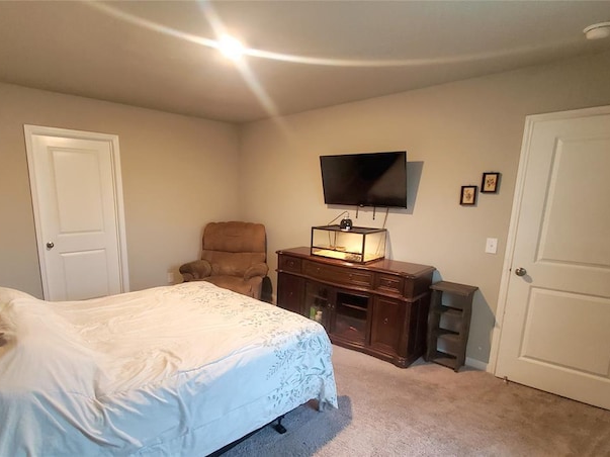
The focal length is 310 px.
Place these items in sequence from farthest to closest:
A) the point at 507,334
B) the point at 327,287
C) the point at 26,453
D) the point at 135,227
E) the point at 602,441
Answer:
the point at 135,227, the point at 327,287, the point at 507,334, the point at 602,441, the point at 26,453

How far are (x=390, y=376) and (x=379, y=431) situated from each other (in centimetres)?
65

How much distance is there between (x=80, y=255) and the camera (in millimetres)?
3459

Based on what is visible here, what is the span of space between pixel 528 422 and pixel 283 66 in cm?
302

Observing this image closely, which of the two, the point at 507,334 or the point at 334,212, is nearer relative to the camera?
the point at 507,334

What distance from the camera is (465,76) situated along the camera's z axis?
2.53 metres

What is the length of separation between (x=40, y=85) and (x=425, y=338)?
4250 mm

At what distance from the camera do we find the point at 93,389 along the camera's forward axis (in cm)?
127

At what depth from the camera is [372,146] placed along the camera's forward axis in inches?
127

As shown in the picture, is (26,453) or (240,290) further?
(240,290)

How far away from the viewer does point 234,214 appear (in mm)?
4708

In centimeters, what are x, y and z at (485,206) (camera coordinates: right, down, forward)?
(150, -18, 258)

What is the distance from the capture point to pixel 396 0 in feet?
5.01

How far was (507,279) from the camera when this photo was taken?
250cm

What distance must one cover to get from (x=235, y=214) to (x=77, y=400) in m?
3.63

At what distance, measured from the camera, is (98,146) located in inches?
136

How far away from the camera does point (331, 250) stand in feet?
11.1

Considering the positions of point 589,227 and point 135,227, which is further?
point 135,227

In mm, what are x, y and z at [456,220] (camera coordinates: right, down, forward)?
(1343, -67, 2744)

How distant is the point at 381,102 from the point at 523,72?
3.84 ft

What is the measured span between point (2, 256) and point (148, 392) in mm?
2805

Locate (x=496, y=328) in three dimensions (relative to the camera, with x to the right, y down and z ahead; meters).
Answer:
(1.60, 0.83, 2.58)

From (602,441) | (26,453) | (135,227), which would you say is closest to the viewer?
(26,453)
